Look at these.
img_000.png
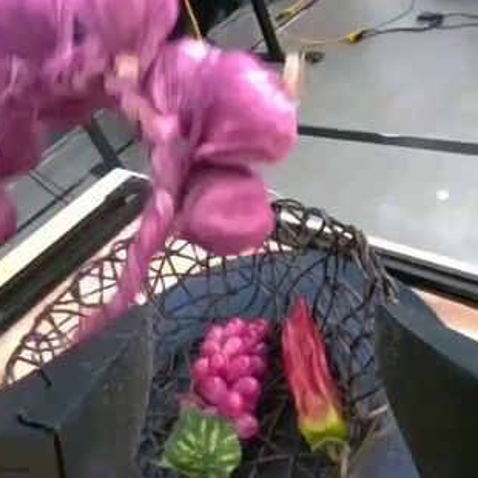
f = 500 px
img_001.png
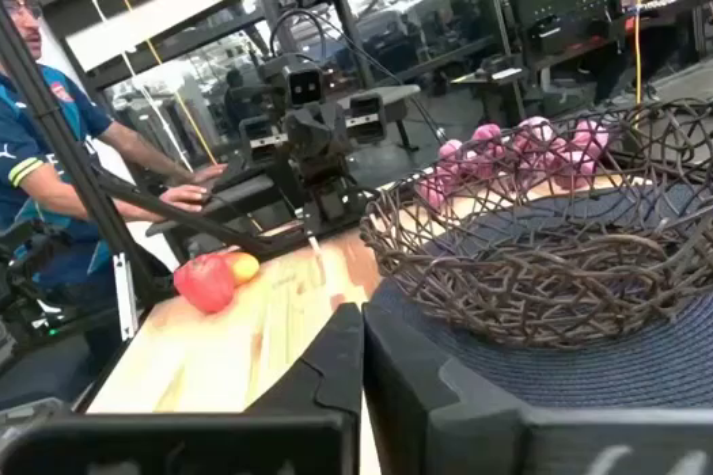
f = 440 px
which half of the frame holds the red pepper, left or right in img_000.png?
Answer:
right
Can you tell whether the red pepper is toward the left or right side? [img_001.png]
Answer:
left
